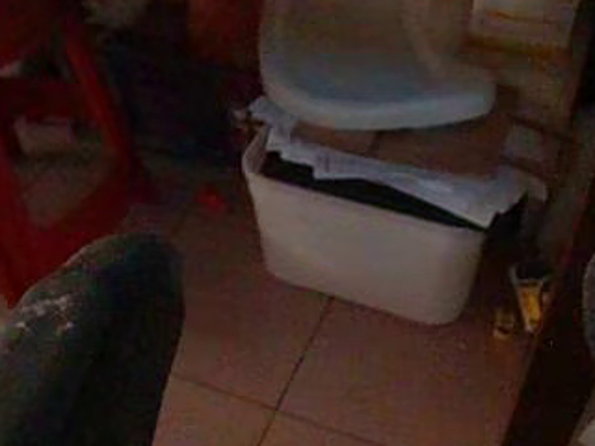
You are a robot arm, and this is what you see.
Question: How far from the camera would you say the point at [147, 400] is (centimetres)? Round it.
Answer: About 9 centimetres from the camera.

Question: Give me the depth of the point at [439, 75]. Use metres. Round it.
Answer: I'd say 0.91 metres.

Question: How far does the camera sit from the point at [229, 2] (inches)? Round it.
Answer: Looks like 43 inches.

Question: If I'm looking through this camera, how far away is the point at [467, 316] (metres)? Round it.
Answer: Looks like 1.00 metres.

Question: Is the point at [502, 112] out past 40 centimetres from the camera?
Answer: Yes

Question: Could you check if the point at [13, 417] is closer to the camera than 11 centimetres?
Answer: Yes

